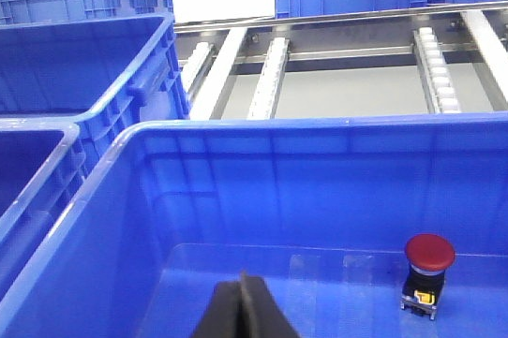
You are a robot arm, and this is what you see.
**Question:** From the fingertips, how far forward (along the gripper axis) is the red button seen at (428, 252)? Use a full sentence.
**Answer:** Along where the gripper points, the separation between its tips and the red button seen at (428, 252) is 9.8 inches.

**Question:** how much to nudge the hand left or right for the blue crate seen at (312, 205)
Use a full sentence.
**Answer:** The TCP must translate sideways to align with the blue crate seen at (312, 205), by 3.0 inches right.

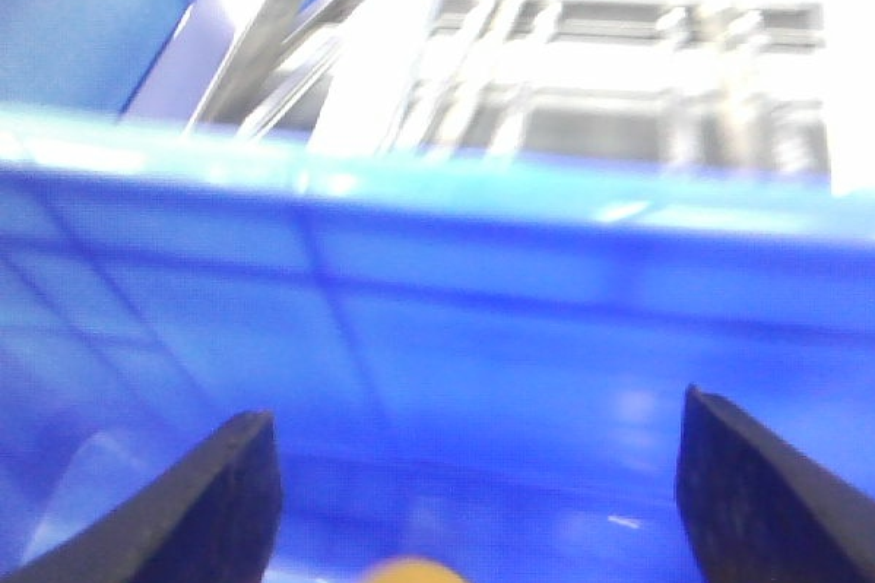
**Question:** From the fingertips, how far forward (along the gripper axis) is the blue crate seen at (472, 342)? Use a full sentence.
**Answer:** Along where the gripper points, the separation between its tips and the blue crate seen at (472, 342) is 3.2 inches.

